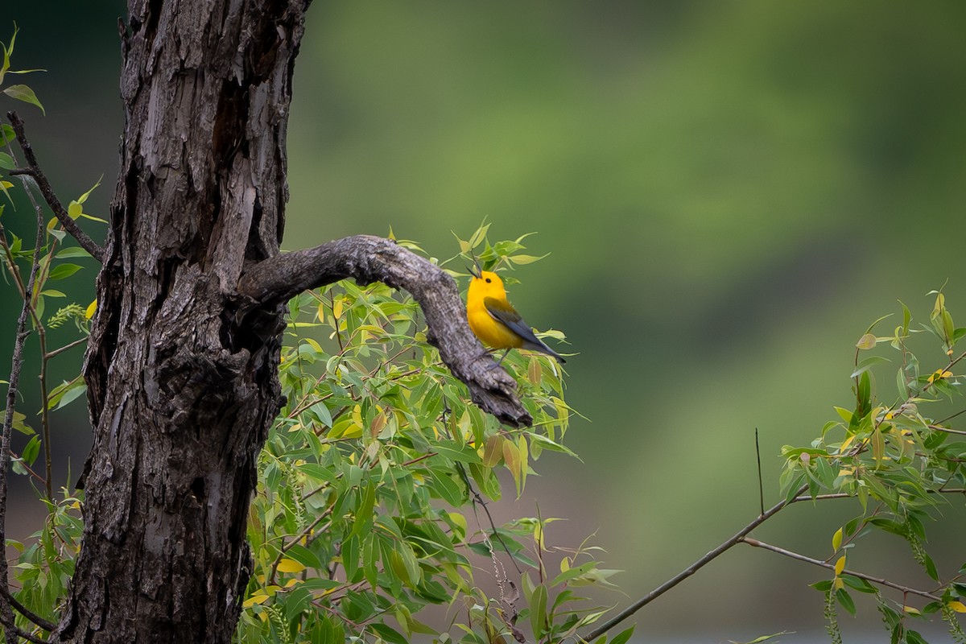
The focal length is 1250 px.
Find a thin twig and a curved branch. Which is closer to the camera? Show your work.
Thin twig: at (845, 571), depth ≈ 137.6 cm
Curved branch: at (409, 278), depth ≈ 99.2 cm
Comparison: 99.2 < 137.6
Closer to the camera: curved branch
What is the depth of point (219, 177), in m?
1.09
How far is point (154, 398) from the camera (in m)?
1.07
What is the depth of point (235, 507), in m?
1.12
